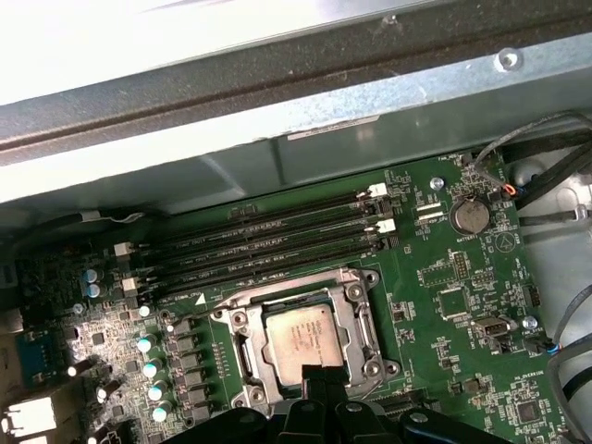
Q1. Say which is more distant from the camera: the case wall near (305, 149) or the spot at (260, 200). Reply in plain English.
A1. It would be the spot at (260, 200).

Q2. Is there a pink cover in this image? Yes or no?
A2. no

Q3. camera to the coin battery distance pls
Reply in plain English.
A3. The coin battery sits about 8.5 inches away.

